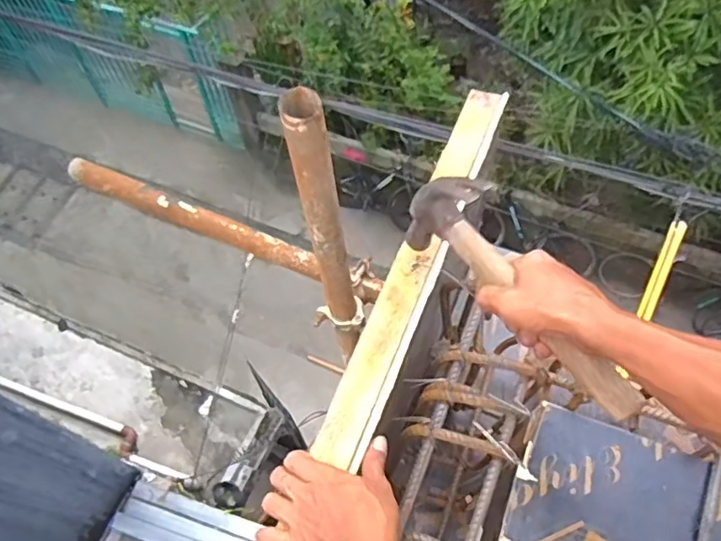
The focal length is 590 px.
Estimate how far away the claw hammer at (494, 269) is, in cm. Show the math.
Edges: (411, 203), (645, 401)
True span across the line of sight ~ 28.0 cm
Span in pixels = sqrt((645 - 411)**2 + (401 - 203)**2) = 307 px
Distance = focal length * true span / span in pixels = 590 * 28.0 / 307 = 53.8 cm
